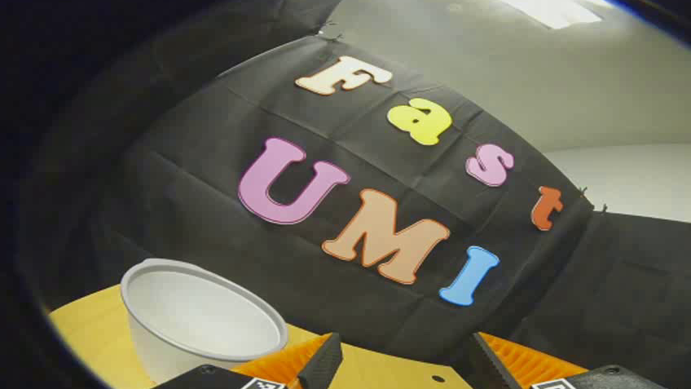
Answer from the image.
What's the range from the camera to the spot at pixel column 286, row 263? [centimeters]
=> 71.0 cm
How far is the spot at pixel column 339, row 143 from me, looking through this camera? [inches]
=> 29.1 in
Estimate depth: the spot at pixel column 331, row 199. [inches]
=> 28.3 in
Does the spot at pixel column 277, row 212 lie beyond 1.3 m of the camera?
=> nope
